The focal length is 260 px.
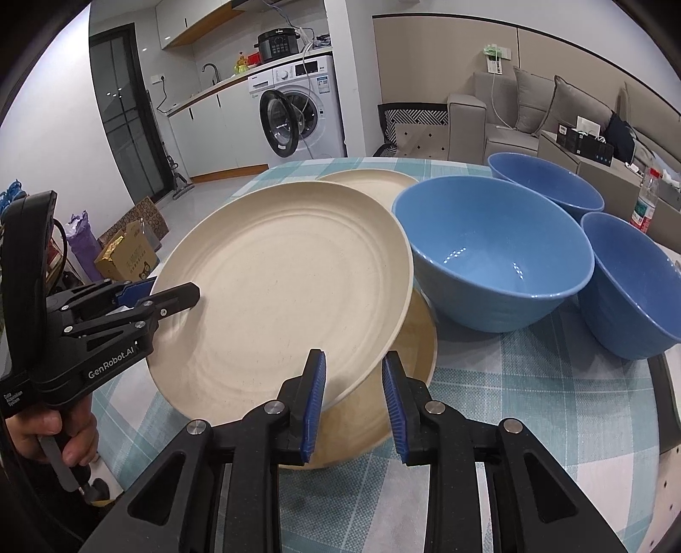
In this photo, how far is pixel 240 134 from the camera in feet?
5.427

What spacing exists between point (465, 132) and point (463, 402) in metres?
1.264

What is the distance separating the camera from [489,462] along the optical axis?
0.061 metres

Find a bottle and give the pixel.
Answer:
(645, 200)

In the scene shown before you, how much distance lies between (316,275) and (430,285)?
0.077 metres

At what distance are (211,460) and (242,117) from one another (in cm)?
219.1

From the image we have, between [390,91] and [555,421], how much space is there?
2145mm

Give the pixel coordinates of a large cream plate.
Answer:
(281, 281)

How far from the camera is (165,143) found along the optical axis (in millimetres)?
1725

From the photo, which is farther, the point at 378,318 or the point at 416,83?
the point at 416,83

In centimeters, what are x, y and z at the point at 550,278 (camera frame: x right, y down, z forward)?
(16.9, -1.3, 17.6)

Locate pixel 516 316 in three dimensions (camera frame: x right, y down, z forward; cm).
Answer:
(10.4, 1.4, 14.2)

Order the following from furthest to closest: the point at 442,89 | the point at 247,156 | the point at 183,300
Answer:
the point at 247,156 → the point at 442,89 → the point at 183,300

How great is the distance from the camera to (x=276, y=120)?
54.26 inches

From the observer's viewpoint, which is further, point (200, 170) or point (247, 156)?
point (200, 170)

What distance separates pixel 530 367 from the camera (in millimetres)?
172

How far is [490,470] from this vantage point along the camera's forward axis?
58mm

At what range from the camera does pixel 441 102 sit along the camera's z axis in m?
1.450

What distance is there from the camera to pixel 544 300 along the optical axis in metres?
0.117
